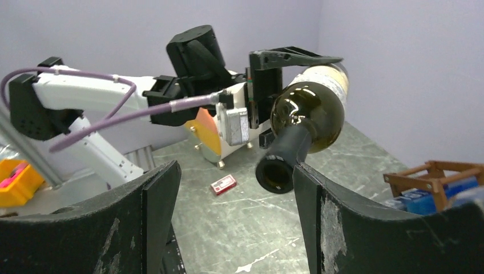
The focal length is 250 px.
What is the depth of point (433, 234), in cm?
4.3
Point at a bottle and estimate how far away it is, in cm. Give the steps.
Pixel: (310, 105)
Opposite edges: (270, 118), (337, 136)
Apparent size = sqrt((337 - 270)**2 + (136 - 118)**2) = 69 px
True size ~ 6.8 cm
Distance = focal length * true size / apparent size = 250 * 6.8 / 69 = 24.6 cm
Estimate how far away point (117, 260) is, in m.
0.078
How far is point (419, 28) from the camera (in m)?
0.617
